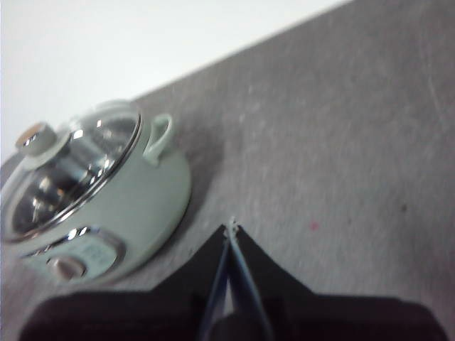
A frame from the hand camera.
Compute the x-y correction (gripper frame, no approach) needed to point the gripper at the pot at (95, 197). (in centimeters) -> left: 14.6 centimeters and down: 7.9 centimeters
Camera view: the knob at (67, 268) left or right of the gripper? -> left
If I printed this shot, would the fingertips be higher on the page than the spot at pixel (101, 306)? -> yes
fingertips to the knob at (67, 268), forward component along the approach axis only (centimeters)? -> 18.7 centimeters
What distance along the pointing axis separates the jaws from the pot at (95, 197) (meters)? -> 0.204 meters
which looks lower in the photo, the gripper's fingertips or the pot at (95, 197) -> the gripper's fingertips
